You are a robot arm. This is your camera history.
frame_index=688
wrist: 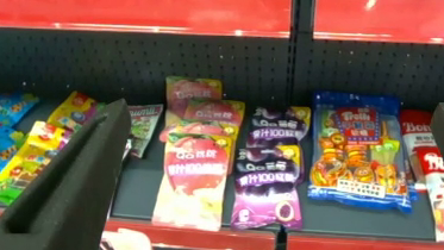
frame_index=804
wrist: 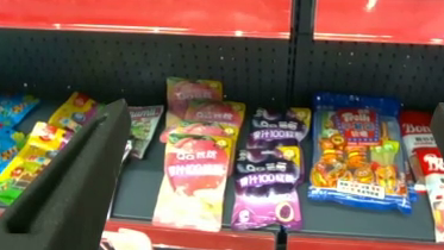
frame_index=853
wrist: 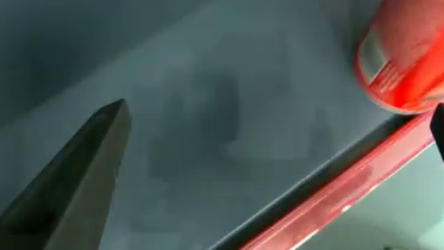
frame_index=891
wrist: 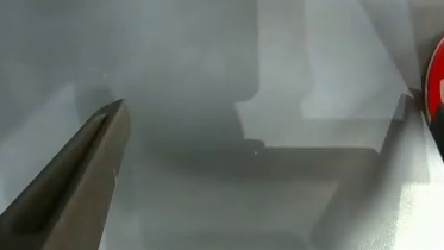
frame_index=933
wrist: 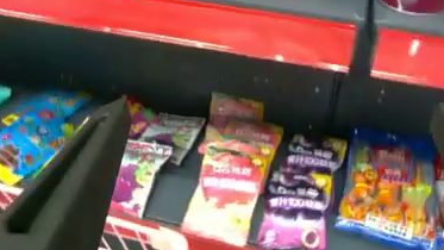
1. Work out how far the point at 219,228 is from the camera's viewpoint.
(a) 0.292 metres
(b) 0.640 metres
b
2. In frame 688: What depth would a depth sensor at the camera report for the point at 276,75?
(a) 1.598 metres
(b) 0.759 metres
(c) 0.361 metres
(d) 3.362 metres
b
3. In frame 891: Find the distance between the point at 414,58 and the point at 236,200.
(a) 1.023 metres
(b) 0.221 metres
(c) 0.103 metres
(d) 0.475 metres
c
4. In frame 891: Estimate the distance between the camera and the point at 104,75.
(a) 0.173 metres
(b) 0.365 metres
a
